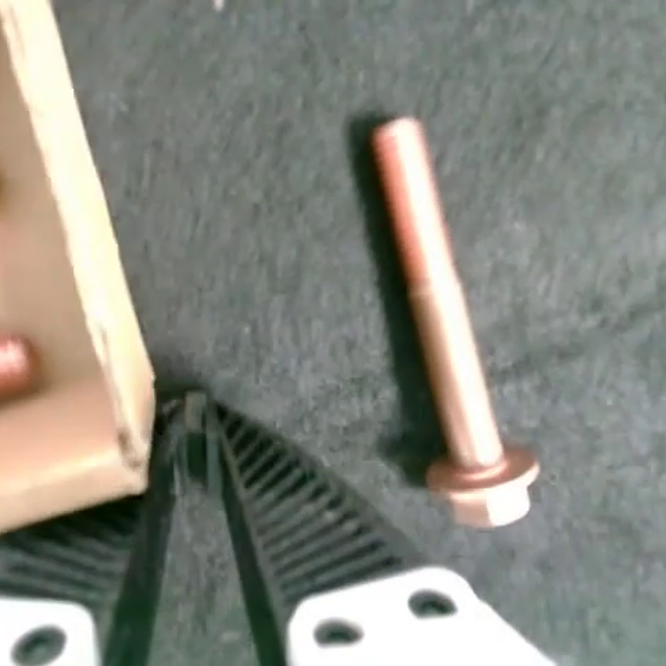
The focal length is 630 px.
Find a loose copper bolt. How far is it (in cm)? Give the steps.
Pixel: (439, 312)
Endpoints: (373, 157), (501, 525)
Size in pixels = sqrt((501 - 373)^2 + (525 - 157)^2) = 390 px
Real size: about 8.4 cm
Distance from the camera = focal length * real size / size in pixels = 630 * 8.4 / 390 = 13.6 cm
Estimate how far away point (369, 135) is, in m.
0.131
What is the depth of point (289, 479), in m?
0.101
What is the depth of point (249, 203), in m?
0.132
